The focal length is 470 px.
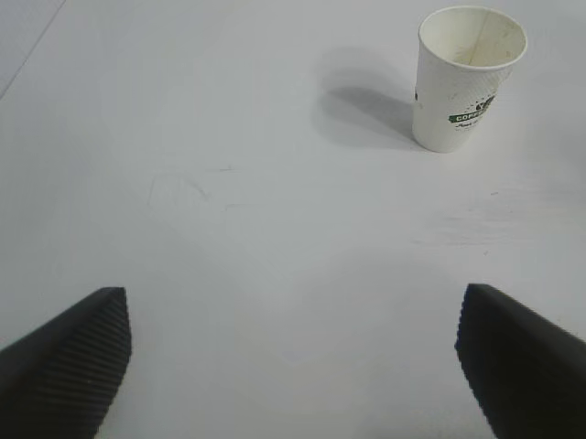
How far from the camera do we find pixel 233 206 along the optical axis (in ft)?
1.347

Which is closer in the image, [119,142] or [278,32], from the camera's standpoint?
[119,142]

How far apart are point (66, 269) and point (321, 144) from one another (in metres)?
0.245

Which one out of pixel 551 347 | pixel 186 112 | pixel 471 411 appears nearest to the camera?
pixel 551 347

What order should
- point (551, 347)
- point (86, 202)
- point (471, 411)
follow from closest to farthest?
point (551, 347), point (471, 411), point (86, 202)

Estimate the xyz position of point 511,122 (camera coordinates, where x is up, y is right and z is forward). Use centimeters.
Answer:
(8.2, 20.6, 46.1)

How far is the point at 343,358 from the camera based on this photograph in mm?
338

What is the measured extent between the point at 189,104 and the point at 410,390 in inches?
13.16

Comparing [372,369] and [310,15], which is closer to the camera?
[372,369]

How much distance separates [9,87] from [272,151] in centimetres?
29.0

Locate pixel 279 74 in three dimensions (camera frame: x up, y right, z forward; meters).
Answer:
(0.141, -0.021, 0.504)

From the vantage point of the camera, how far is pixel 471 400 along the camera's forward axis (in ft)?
1.055

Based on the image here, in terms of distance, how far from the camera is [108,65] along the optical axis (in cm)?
51.4

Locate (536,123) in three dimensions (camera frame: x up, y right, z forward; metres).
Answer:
(0.081, 0.229, 0.460)

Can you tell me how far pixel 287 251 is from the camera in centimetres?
38.5

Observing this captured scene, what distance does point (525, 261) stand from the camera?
37.9cm

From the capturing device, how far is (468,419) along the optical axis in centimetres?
31.5

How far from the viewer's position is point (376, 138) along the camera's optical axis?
1.483 feet

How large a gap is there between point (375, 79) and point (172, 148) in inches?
8.71

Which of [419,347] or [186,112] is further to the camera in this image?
[186,112]

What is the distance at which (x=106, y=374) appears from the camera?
10.9 cm

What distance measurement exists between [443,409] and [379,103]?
0.946 feet

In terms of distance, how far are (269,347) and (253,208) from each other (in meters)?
0.123
